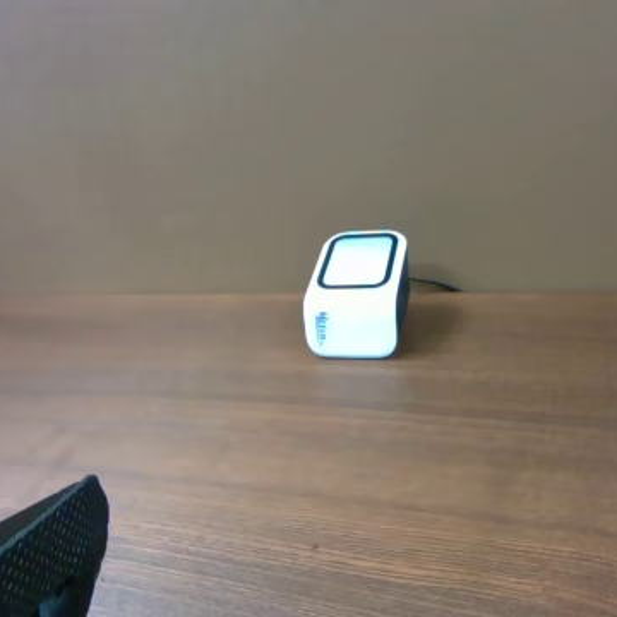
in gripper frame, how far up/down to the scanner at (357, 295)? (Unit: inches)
down by 5.2
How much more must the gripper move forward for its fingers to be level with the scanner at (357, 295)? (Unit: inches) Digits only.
15.7
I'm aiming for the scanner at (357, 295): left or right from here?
left
